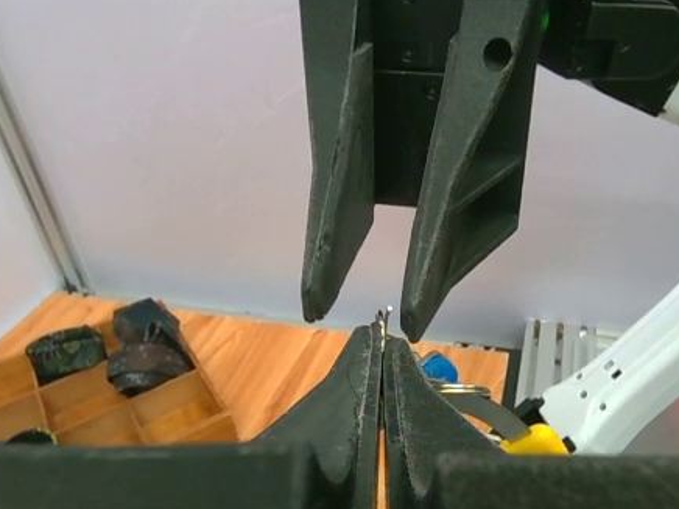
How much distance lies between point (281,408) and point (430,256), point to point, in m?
0.602
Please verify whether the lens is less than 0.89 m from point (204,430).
yes
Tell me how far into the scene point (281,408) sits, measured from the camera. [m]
0.721
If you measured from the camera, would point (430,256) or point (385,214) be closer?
point (430,256)
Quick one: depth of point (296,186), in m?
0.805
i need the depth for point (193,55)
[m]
0.752
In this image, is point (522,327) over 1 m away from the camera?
no
